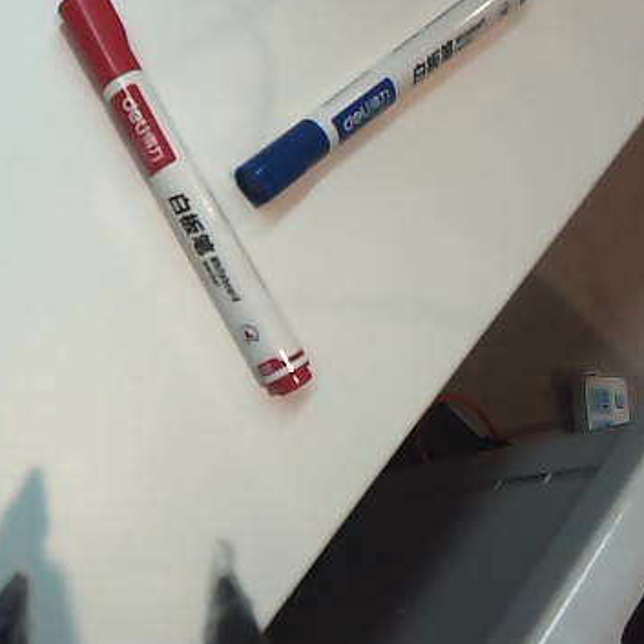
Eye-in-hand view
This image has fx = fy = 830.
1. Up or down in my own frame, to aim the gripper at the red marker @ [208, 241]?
Down
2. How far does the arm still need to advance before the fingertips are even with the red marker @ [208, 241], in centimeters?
17 centimeters
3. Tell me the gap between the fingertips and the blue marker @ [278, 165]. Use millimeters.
192 millimeters
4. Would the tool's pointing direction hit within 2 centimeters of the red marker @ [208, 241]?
No
